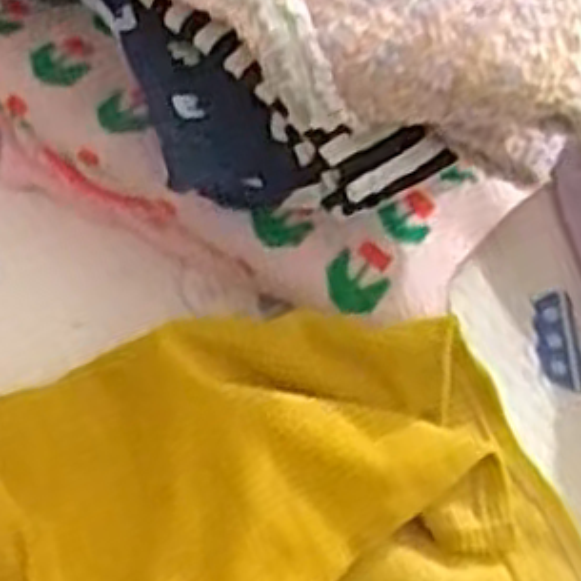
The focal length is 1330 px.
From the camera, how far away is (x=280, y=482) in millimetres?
509

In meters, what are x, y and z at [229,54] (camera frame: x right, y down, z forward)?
(-0.023, -0.089, 0.494)

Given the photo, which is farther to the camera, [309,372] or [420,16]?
[309,372]

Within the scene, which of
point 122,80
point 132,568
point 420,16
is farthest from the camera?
point 122,80

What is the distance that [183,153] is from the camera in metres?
0.500

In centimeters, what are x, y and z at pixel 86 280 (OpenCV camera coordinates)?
(-9.0, -0.4, 58.1)

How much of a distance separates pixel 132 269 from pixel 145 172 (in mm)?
52

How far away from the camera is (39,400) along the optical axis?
0.532 metres

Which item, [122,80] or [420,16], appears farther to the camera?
[122,80]

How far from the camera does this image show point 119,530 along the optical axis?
1.670 ft

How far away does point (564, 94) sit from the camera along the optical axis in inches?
17.38

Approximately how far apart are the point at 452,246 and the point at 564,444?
9.3 centimetres

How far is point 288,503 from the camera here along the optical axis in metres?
0.507

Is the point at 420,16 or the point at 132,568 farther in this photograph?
the point at 132,568

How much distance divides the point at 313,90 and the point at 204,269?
6.70 inches

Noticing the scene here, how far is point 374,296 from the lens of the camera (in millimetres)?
544

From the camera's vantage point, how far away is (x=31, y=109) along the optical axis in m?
0.543

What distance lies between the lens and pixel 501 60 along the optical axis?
0.436 metres

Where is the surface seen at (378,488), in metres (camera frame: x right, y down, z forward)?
(0.032, 0.074, 0.514)

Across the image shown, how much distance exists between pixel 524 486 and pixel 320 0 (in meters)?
0.215

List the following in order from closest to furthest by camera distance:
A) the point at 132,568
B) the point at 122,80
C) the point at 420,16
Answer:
the point at 420,16
the point at 132,568
the point at 122,80

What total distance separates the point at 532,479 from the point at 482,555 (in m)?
0.041

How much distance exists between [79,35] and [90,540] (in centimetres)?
21.2
